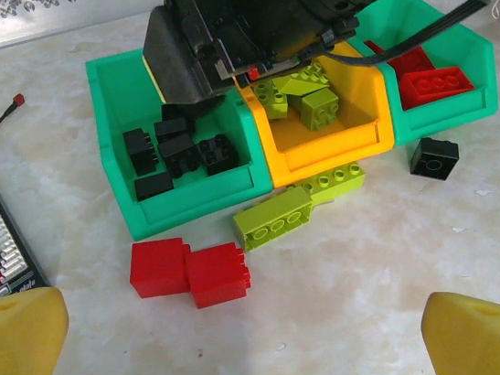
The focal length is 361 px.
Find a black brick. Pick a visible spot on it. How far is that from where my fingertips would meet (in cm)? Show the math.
Where the fingertips would meet: pixel (243, 309), depth ≈ 9.4 cm
Black brick: pixel (434, 157), depth ≈ 32.0 cm
Forward = object depth - fingertip depth = 32.0 - 9.4 = 22.6 cm
Right of the fingertips ≈ 17.3 cm
Down from the fingertips ≈ -5.2 cm
Straight-line distance = sqrt(forward^2 + right^2 + down^2) = sqrt(22.6^2 + 17.3^2 + (-5.2)^2) = 28.9 cm
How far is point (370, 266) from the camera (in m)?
0.286
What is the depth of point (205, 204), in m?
0.290
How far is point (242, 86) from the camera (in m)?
0.218
